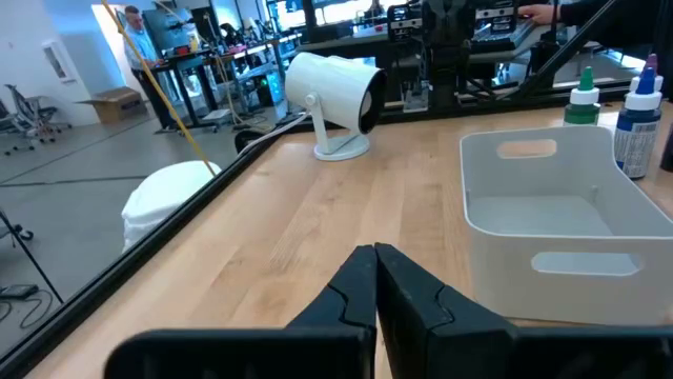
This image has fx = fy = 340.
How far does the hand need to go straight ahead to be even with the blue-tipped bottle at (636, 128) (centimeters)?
Approx. 27.4 centimeters.

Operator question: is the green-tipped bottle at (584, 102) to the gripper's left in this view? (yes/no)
no

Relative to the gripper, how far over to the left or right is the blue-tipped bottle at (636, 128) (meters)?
From here, 0.313 meters to the right.

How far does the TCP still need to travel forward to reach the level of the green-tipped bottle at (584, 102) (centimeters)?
32.9 centimeters or so.

